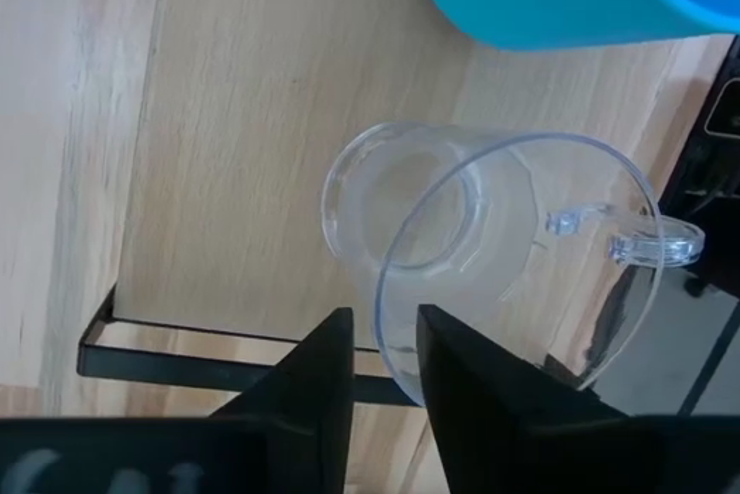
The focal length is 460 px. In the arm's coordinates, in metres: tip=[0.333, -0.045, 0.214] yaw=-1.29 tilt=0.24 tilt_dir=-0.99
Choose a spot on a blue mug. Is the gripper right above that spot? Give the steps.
Blue mug: pixel (563, 16)
Where the gripper would land: (324, 245)
Offset right in the image ~ 0.046 m
Offset up in the image ~ 0.071 m
Image right, in the arm's axes = (cos(yaw), sin(yaw)) = (cos(-1.29), sin(-1.29)) = (0.277, -0.961)
Image up, in the arm's axes = (-sin(yaw), cos(yaw)) = (0.961, 0.277)
Move = offset right * image right + offset up * image up = 0.046 * (0.277, -0.961) + 0.071 * (0.961, 0.277) = (0.081, -0.025) m
New position = tip + move = (0.333, -0.045) + (0.081, -0.025) = (0.414, -0.070) m
Distance to move = sqrt(0.081**2 + (-0.025)**2) = 0.085 m
Lined up (within 0.02 m)? 0.085 >= 0.02, so no
